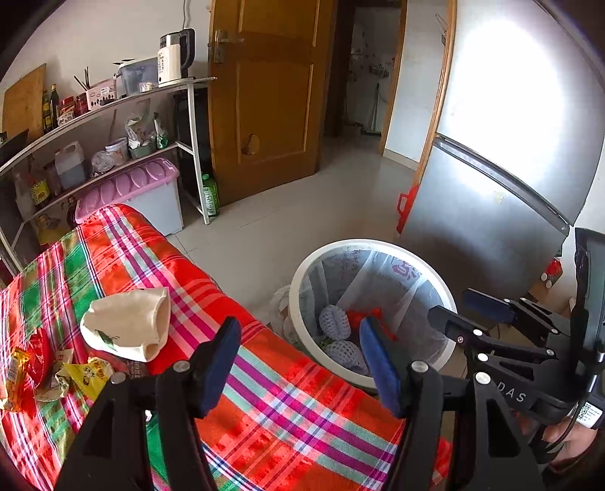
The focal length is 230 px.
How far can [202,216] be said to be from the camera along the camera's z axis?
117.3cm

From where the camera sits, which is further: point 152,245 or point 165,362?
point 152,245

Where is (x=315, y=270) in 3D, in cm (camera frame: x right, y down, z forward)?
(2.5, 1.5, 34.6)

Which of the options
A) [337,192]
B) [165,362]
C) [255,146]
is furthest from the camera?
[337,192]

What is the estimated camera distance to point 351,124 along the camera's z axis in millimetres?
2671

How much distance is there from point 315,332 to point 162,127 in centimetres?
116.4

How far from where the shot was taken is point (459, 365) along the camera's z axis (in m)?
0.657

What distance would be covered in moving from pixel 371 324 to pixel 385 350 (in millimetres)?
20

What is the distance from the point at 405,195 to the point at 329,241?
47.0 centimetres

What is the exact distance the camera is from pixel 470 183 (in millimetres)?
472

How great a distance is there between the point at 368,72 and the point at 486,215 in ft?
10.633

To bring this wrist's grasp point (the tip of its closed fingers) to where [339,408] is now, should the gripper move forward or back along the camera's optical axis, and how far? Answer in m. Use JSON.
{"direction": "forward", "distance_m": 0.023}

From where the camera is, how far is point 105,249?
0.814 ft

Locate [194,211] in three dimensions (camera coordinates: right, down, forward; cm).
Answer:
(-59.0, -27.2, 119.8)

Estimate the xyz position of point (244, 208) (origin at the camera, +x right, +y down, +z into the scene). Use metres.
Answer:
(-0.309, -0.286, 1.254)

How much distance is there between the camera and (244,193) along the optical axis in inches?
51.17

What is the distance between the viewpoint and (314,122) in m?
1.333

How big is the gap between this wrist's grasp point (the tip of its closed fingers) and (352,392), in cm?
9.4

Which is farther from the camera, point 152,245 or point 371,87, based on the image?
point 371,87

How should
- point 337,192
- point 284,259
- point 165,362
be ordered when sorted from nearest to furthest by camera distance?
1. point 165,362
2. point 284,259
3. point 337,192

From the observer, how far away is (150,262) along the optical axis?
24.3 centimetres

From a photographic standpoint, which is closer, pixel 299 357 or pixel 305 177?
pixel 299 357

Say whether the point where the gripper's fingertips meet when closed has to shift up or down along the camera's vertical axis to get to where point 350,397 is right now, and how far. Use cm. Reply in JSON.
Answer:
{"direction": "down", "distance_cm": 7.7}

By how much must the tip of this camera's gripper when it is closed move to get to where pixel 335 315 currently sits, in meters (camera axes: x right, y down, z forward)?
(0.064, 0.062, 0.267)

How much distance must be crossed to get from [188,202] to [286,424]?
137.5 centimetres

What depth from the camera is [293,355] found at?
0.188 m

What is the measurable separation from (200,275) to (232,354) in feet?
0.584
